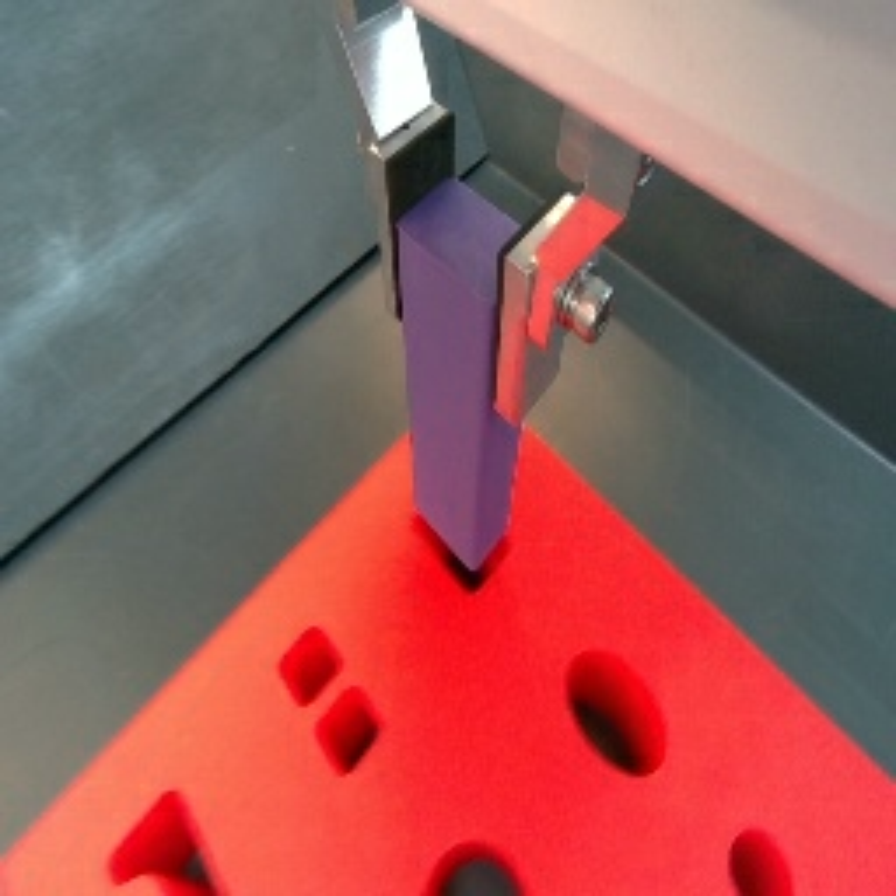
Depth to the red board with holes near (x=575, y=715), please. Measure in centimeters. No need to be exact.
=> 22 cm.
